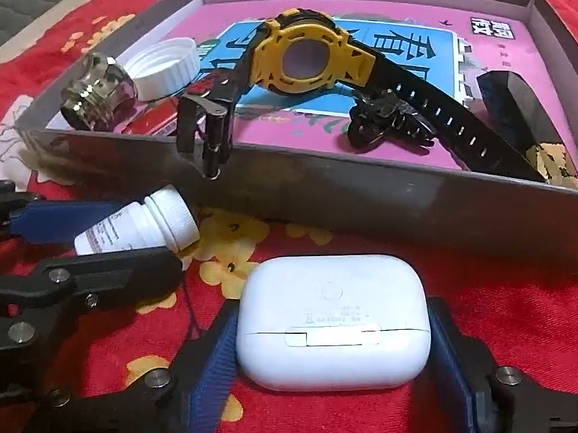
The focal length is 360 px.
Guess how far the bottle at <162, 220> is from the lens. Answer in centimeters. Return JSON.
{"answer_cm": 12.0}
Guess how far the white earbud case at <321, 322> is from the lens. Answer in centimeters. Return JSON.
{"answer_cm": 9.6}
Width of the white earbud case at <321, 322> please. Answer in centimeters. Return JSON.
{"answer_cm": 5.5}
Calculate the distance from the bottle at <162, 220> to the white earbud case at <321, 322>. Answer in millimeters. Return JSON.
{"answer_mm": 69}
